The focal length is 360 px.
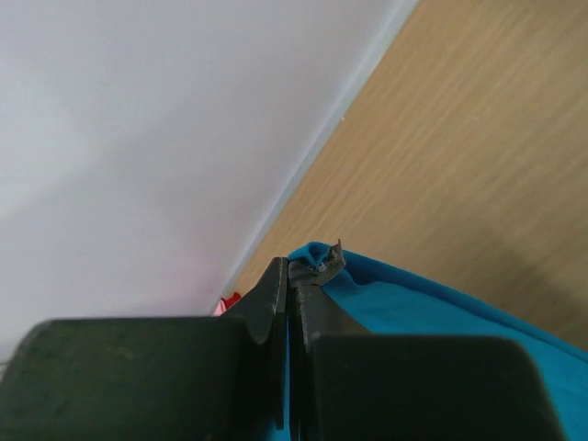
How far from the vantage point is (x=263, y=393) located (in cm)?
5.7

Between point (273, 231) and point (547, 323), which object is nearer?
point (547, 323)

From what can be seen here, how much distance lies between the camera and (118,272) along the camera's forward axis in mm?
793

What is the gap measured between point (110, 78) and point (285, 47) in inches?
10.34

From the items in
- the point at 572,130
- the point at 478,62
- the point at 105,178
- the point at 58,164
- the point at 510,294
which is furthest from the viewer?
the point at 105,178

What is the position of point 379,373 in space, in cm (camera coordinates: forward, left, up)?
(3.1, -0.7, -1.3)

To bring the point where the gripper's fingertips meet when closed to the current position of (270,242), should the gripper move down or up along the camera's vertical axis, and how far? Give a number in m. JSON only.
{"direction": "down", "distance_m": 0.035}

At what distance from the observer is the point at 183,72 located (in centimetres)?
52.3

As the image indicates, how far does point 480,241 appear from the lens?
49.9 cm

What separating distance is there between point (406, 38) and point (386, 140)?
0.167m

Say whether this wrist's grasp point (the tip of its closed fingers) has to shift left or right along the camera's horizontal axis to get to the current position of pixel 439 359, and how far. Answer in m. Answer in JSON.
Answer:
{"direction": "right", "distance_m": 0.016}

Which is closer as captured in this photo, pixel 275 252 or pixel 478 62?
pixel 478 62

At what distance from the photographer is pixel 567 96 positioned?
42.3 cm

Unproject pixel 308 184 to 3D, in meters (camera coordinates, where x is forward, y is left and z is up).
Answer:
(0.766, -0.027, 0.076)

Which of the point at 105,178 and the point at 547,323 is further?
the point at 105,178

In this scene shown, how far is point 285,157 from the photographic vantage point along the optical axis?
0.761 meters

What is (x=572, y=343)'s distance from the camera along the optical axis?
0.419m

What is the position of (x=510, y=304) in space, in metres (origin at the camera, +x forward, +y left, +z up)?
(0.470, -0.284, -0.111)

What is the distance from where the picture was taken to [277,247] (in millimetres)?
849

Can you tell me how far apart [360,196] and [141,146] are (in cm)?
38.5

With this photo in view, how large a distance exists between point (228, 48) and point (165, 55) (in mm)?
91

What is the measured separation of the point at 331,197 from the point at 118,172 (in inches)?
15.23

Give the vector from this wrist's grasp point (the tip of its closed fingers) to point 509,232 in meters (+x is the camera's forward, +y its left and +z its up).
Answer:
(0.322, -0.286, 0.001)

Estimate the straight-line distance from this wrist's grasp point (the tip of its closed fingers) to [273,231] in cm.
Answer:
71.4

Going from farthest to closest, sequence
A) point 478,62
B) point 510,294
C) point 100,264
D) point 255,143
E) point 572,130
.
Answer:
point 100,264 → point 255,143 → point 478,62 → point 510,294 → point 572,130

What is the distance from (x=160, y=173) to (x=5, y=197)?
0.228 metres

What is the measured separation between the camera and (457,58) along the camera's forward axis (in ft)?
1.713
